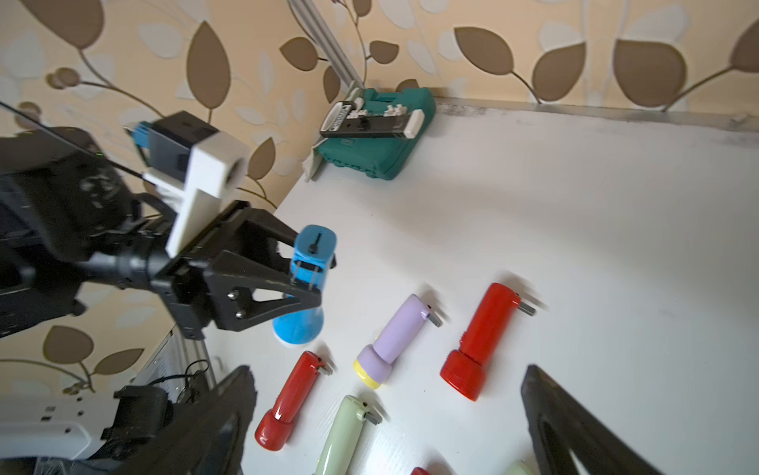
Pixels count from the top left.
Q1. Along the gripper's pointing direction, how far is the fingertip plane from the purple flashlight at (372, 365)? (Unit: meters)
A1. Roughly 0.170 metres.

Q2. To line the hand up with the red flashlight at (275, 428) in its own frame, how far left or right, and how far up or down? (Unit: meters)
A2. Shift 0.159 metres left and 0.311 metres down.

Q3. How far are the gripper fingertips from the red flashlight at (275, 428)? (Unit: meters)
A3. 0.384 metres in a straight line.

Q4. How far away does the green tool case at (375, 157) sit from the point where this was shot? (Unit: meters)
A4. Roughly 0.503 metres from the viewpoint.

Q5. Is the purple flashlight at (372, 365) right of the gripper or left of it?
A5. For the purple flashlight at (372, 365), it's left.

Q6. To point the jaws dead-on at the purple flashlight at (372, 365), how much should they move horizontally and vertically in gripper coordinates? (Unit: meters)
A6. Go 0.018 metres left and 0.204 metres down.

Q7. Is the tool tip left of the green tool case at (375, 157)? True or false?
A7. False

